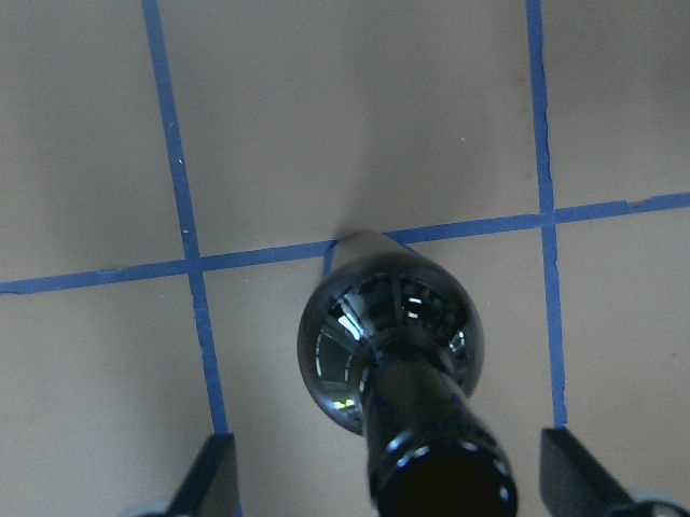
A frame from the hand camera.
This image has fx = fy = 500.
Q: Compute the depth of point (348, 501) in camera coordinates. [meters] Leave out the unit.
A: 0.365
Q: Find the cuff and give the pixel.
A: Not in view
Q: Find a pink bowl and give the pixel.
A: Can't see any pink bowl
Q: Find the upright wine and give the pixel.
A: (387, 334)
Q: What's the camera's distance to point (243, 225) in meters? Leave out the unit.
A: 0.336
